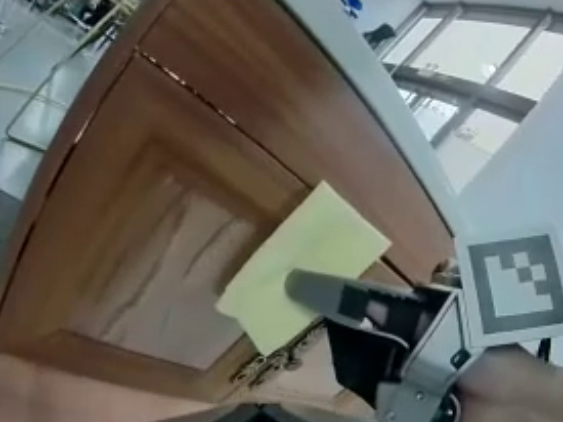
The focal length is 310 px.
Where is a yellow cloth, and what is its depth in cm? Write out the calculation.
Location: (324, 236)
Endpoints: (243, 327), (358, 213)
Apparent span = sqrt((358 - 243)^2 + (327 - 213)^2) = 162 px
Physical span ≈ 13.3 cm
Depth = focal length * physical span / apparent span = 310 * 13.3 / 162 = 25.5 cm
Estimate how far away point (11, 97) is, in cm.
75.7
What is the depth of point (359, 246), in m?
0.235
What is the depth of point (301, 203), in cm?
23.5
